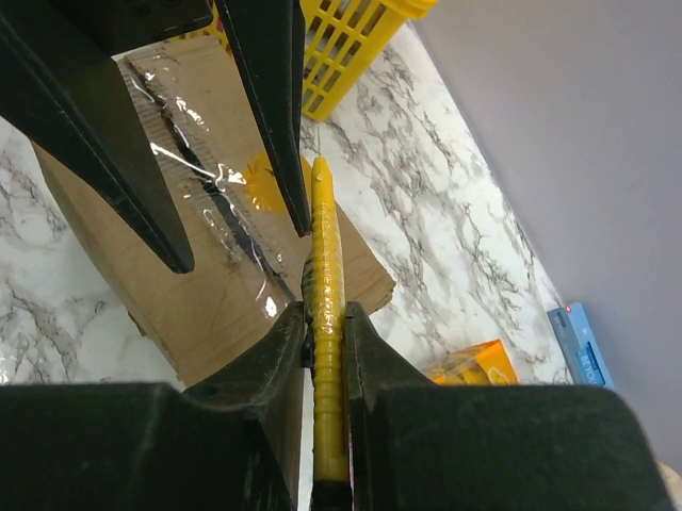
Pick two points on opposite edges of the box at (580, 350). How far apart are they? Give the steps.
Physical span ≈ 4.9 cm
Edge pixels: (565, 356), (596, 344)
Span in the image = √((596 - 565)² + (356 - 344)²) = 33 px
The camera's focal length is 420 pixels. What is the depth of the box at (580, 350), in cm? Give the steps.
Depth = focal length × physical span / span in the image = 420 × 4.9 / 33 = 62.4 cm
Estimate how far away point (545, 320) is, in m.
0.618
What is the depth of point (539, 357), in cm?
59.1
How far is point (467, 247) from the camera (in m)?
0.606
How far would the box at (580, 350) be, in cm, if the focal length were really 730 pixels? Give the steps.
Depth = focal length × physical span / span in the image = 730 × 4.9 / 33 = 108.4 cm
